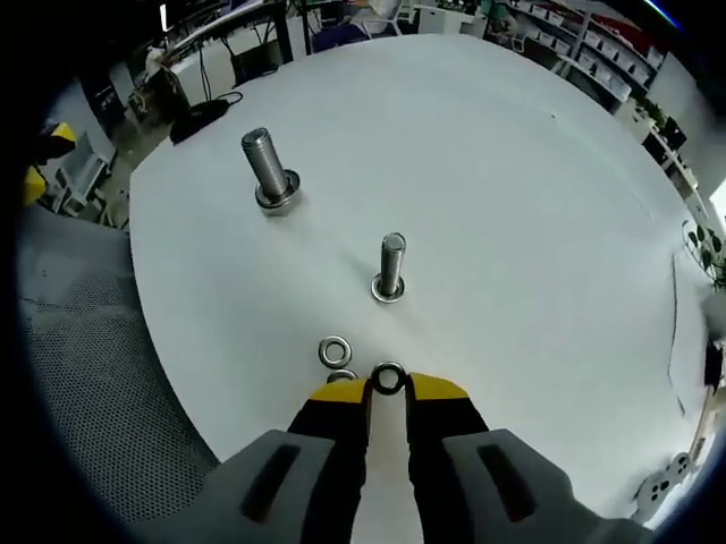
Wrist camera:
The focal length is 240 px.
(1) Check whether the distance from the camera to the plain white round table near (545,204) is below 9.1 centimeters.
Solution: no
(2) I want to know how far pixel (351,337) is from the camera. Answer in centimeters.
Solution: The camera is 13.5 centimeters from pixel (351,337).
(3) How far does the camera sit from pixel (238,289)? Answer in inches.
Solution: Roughly 5.7 inches.
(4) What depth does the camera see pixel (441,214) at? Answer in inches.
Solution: 6.6 inches from the camera.
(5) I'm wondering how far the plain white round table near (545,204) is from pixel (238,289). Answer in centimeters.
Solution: Just about 26.4 centimeters.
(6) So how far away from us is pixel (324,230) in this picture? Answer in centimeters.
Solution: Around 16.3 centimeters.
